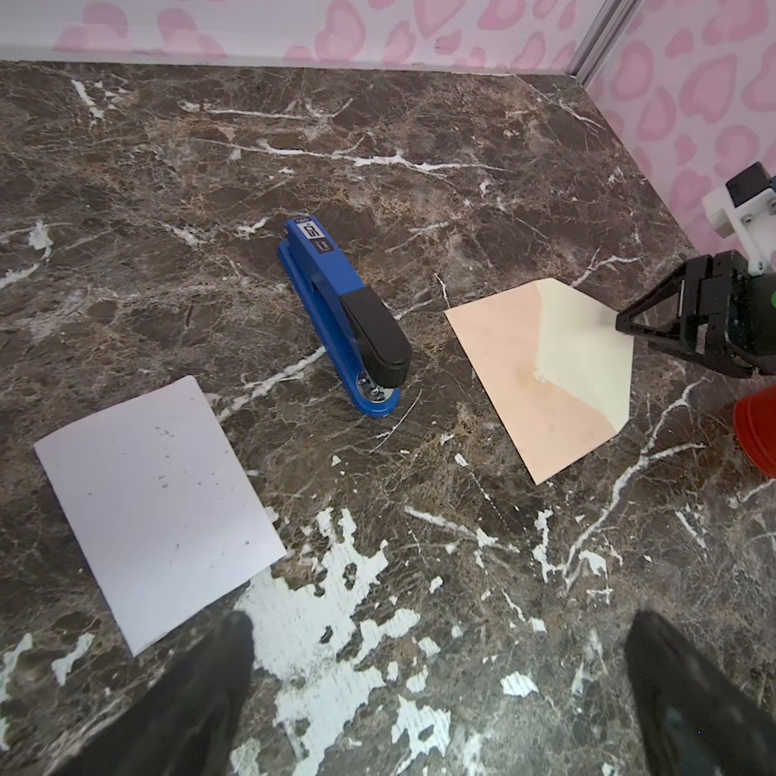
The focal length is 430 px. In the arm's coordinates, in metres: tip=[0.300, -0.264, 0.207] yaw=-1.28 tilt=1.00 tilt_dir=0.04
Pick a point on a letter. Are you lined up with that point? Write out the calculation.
Letter: pixel (156, 496)
Where the gripper would land if it went straight down: (311, 635)
Error right in the picture ≈ -0.096 m
Error up in the picture ≈ 0.066 m
Picture right, in the arm's axes = (cos(yaw), sin(yaw)) = (cos(-1.28), sin(-1.28)) = (0.287, -0.958)
Picture up, in the arm's axes = (-sin(yaw), cos(yaw)) = (0.958, 0.287)
Move = error right × picture right + error up × picture up = -0.096 × (0.287, -0.958) + 0.066 × (0.958, 0.287) = (0.036, 0.111) m
Goal = tip + move = (0.300, -0.264) + (0.036, 0.111) = (0.336, -0.153) m
Length of the move = √(0.036² + 0.111²) = 0.117 m
Lined up (within 0.02 m)? 0.117 ≥ 0.02, so no
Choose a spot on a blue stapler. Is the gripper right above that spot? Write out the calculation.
Blue stapler: pixel (352, 322)
Where the gripper would land if it went straight down: (311, 635)
Error right in the picture ≈ -0.003 m
Error up in the picture ≈ 0.172 m
Picture right, in the arm's axes = (cos(yaw), sin(yaw)) = (cos(-1.28), sin(-1.28)) = (0.287, -0.958)
Picture up, in the arm's axes = (-sin(yaw), cos(yaw)) = (0.958, 0.287)
Move = error right × picture right + error up × picture up = -0.003 × (0.287, -0.958) + 0.172 × (0.958, 0.287) = (0.164, 0.052) m
Goal = tip + move = (0.300, -0.264) + (0.164, 0.052) = (0.464, -0.212) m
Length of the move = √(0.164² + 0.052²) = 0.172 m
Lined up (within 0.02 m)? 0.172 ≥ 0.02, so no
